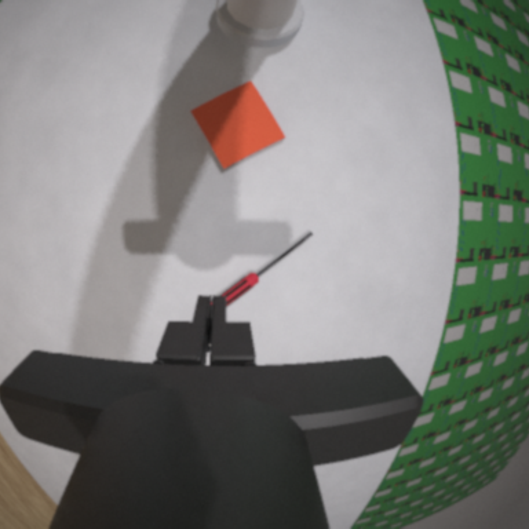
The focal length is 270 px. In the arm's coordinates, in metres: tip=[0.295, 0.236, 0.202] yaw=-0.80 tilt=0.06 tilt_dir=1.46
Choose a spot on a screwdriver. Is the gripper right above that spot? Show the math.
Screwdriver: at (254, 277)
Going straight down, the gripper lands at: (221, 264)
Offset right in the image ≈ 0.032 m
Offset up in the image ≈ -0.010 m
Image right, in the arm's axes = (cos(yaw), sin(yaw)) = (cos(-0.80), sin(-0.80)) = (0.697, -0.717)
Image up, in the arm's axes = (-sin(yaw), cos(yaw)) = (0.717, 0.697)
Move = offset right × image right + offset up × image up = 0.032 × (0.697, -0.717) + (-0.010) × (0.717, 0.697) = (0.015, -0.030) m
Target = tip + move = (0.295, 0.236) + (0.015, -0.030) = (0.310, 0.206) m
Distance to move = √(0.015² + (-0.030)²) = 0.034 m
Lined up (within 0.02 m)? 0.034 ≥ 0.02, so no
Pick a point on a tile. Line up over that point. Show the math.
Tile: at (237, 124)
Going straight down, the gripper lands at: (221, 264)
Offset right in the image ≈ 0.014 m
Offset up in the image ≈ 0.135 m
Image right, in the arm's axes = (cos(yaw), sin(yaw)) = (cos(-0.80), sin(-0.80)) = (0.697, -0.717)
Image up, in the arm's axes = (-sin(yaw), cos(yaw)) = (0.717, 0.697)
Move = offset right × image right + offset up × image up = 0.014 × (0.697, -0.717) + 0.135 × (0.717, 0.697) = (0.107, 0.084) m
Target = tip + move = (0.295, 0.236) + (0.107, 0.084) = (0.402, 0.320) m
Distance to move = √(0.107² + 0.084²) = 0.136 m
Lined up before the move (within 0.02 m)? 0.136 ≥ 0.02, so no
